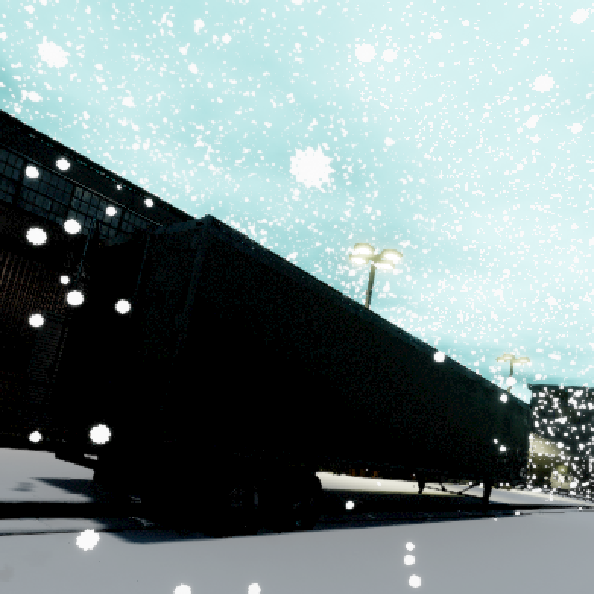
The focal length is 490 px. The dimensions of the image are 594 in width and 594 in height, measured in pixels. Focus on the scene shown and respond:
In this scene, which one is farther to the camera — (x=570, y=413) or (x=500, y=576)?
(x=570, y=413)

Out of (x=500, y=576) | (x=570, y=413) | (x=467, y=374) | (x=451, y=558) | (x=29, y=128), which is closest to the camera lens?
(x=500, y=576)

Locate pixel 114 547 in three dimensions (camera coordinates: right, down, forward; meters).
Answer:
(-1.86, 2.63, 4.95)

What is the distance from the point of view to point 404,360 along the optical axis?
975 centimetres

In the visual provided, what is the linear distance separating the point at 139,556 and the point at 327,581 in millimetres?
1912

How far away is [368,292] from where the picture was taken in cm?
2168

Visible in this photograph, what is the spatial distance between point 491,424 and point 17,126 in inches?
592

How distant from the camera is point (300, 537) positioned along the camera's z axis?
22.0 feet

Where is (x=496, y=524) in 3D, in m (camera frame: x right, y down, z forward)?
(5.32, 6.09, 11.68)

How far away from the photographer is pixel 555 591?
5.49 metres

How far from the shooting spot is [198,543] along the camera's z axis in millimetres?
5592

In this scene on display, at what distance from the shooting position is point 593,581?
6429mm

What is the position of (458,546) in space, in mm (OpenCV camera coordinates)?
(2861, 4424, 7785)

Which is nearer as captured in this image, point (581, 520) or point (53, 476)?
point (53, 476)

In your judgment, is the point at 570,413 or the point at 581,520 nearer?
the point at 581,520

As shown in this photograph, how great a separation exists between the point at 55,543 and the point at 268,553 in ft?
7.34

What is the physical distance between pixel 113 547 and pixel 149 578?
1.04 meters

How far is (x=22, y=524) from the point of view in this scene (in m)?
5.13

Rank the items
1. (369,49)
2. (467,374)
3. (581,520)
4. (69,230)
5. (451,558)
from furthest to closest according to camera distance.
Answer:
(581,520), (467,374), (451,558), (69,230), (369,49)

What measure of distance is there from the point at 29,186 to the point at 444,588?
14.1 m

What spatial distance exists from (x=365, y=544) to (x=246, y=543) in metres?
2.01

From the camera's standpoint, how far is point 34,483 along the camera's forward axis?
6.58 meters

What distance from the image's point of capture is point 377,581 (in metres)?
4.94
